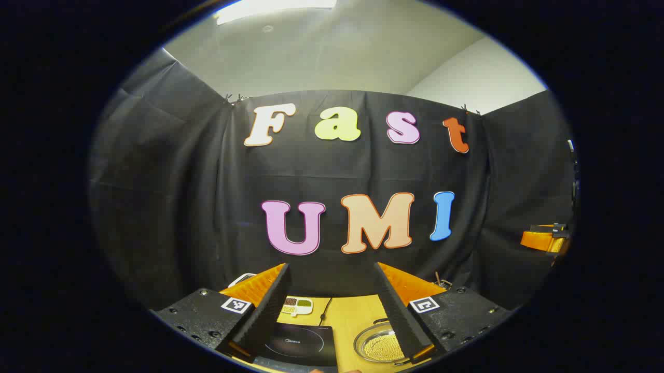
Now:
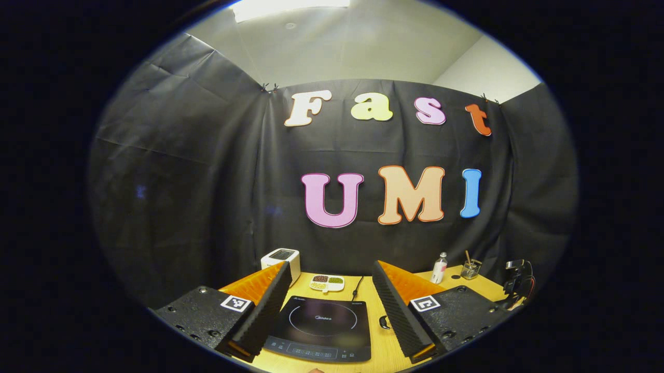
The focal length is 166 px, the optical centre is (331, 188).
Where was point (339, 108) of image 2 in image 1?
[302, 125]
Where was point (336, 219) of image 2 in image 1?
[300, 247]
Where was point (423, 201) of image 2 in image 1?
[389, 229]
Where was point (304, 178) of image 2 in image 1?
[264, 205]
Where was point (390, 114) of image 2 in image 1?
[358, 132]
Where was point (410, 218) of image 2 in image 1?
[375, 246]
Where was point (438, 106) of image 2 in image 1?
[412, 122]
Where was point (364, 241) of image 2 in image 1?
[329, 268]
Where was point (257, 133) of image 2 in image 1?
[217, 153]
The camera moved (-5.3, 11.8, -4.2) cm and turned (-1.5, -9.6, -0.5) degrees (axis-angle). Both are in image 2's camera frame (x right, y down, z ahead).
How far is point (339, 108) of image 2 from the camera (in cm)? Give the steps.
Same point in image 1: (302, 125)
Lens distortion: too large to triangulate
Estimated depth ~ 76.7 cm
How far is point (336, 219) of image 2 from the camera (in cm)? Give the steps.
Same point in image 1: (300, 247)
Lens distortion: too large to triangulate
Estimated depth ~ 75.3 cm
